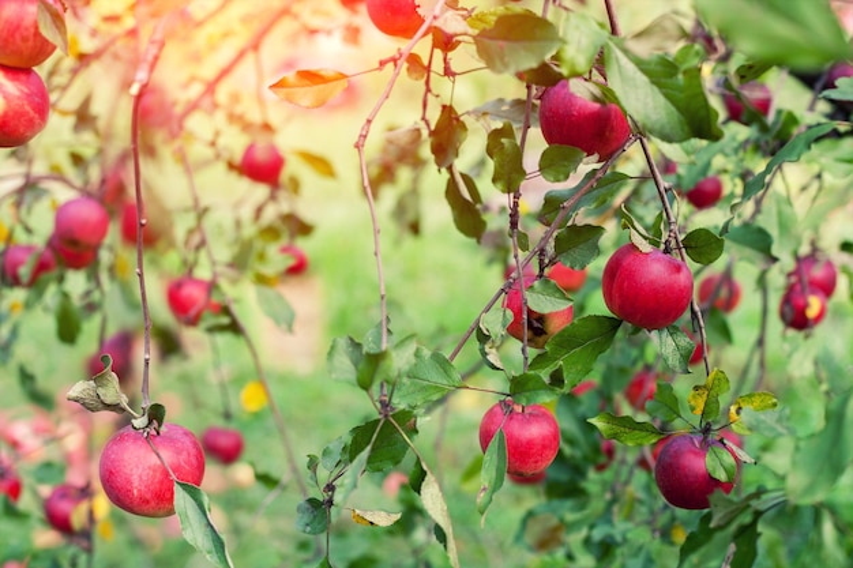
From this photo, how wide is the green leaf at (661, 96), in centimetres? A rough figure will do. 4 centimetres or so.
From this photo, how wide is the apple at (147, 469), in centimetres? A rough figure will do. 7 centimetres or so.
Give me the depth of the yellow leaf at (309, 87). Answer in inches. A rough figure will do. About 43 inches from the camera.
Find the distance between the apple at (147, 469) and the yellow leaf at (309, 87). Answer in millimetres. Around 297 millimetres, point to point.
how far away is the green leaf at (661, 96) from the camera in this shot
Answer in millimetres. Estimated at 923 millimetres.
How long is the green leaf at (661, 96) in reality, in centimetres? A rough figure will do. It comes to about 9 centimetres.
